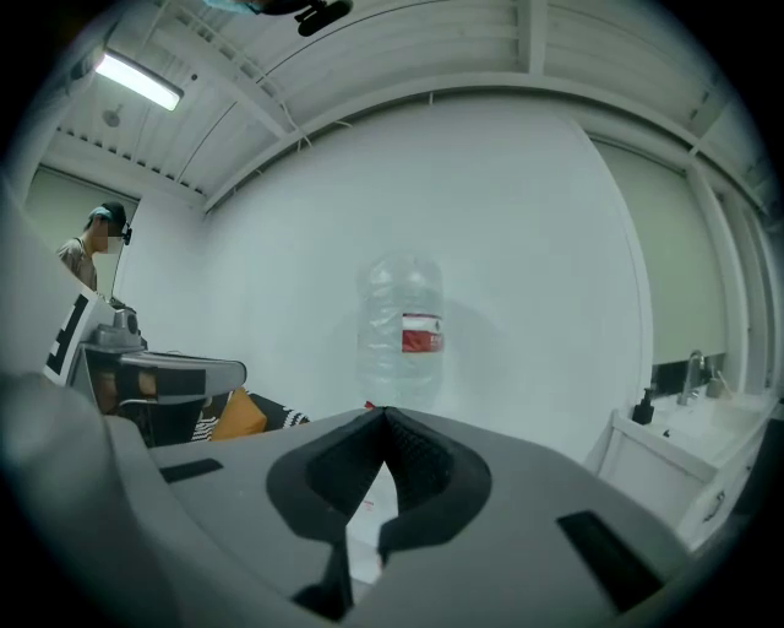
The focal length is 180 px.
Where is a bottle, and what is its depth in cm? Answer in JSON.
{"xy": [401, 294], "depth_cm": 47.8}
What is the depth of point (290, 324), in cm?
97.4
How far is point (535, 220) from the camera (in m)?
0.596
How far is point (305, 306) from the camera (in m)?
0.948
